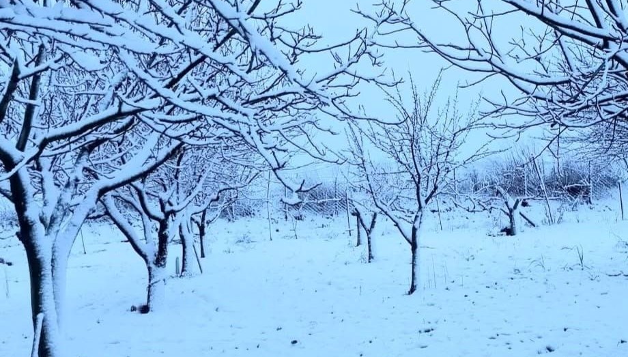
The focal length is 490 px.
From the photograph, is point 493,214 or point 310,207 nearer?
point 493,214

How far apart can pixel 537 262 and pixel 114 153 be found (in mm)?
9188

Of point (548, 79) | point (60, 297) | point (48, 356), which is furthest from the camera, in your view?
point (60, 297)

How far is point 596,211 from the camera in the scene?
24.2 meters

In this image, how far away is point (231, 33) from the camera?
12.0 ft

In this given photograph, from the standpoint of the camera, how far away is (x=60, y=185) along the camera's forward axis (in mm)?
7883

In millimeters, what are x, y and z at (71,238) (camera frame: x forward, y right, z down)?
(5298, -2634, 651)

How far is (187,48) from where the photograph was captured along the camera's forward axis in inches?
128

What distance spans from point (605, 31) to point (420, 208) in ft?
21.2

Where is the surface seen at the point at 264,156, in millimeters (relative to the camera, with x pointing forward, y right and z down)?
(3064, -310, -137)

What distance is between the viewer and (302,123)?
4.99 m

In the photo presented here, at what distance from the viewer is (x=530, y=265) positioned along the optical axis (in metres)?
10.9

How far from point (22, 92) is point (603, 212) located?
24328 mm

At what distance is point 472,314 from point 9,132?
732cm

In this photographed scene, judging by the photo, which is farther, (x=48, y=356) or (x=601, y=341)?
(x=601, y=341)

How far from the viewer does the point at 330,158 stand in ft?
11.9

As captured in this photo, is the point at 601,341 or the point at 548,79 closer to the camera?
the point at 548,79

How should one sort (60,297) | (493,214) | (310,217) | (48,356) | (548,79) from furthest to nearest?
(310,217)
(493,214)
(60,297)
(48,356)
(548,79)

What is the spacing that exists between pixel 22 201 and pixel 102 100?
1.23 m

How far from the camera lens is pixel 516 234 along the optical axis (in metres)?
17.5

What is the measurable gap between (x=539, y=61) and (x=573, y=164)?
29.2 metres

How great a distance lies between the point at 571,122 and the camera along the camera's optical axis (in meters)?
4.38

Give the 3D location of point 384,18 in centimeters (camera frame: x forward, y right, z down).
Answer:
(420, 60, -137)
